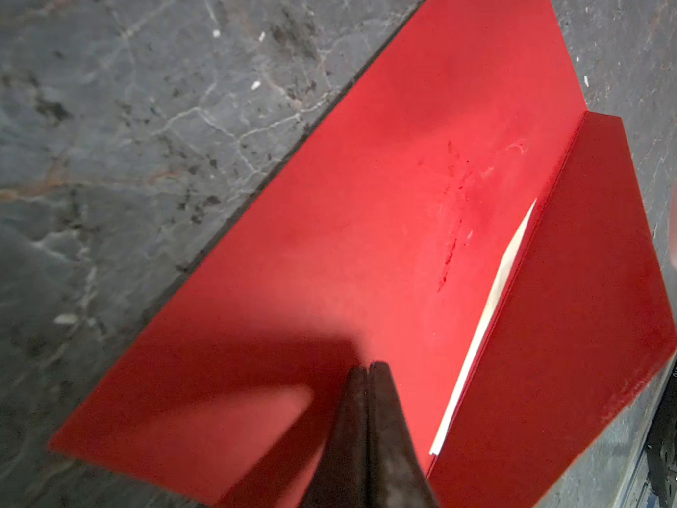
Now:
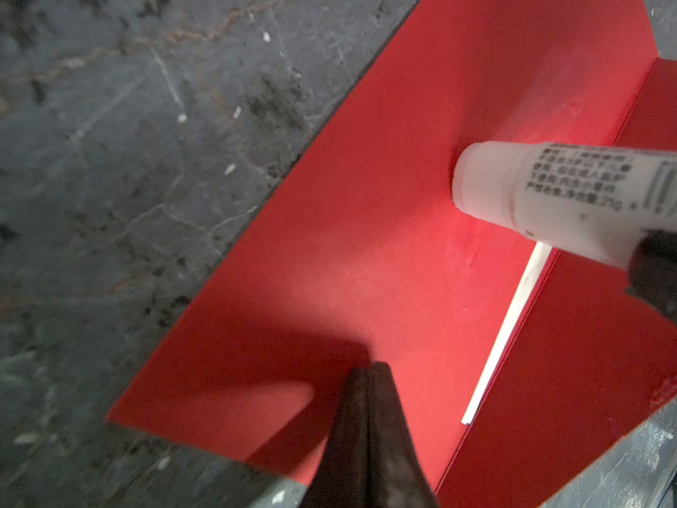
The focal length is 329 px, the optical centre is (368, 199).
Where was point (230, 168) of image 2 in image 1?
[255, 84]
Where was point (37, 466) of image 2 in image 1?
[75, 350]
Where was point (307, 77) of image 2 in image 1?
[319, 16]
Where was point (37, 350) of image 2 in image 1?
[82, 230]
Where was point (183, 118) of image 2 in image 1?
[217, 34]
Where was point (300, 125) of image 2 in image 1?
[314, 56]
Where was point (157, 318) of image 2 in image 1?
[191, 214]
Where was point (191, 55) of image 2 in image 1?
out of view
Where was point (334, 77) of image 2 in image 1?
[341, 19]
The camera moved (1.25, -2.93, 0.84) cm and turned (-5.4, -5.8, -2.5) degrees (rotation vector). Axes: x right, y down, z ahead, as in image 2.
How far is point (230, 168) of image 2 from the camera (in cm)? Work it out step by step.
Match in image 1: (255, 84)
Lens distortion: small, but non-square pixels can throw off triangulation
Estimated depth ≈ 7.4 cm
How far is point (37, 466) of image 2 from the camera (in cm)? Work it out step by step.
Match in image 1: (75, 350)
Lens distortion: small, but non-square pixels can throw off triangulation
Estimated depth ≈ 6.3 cm
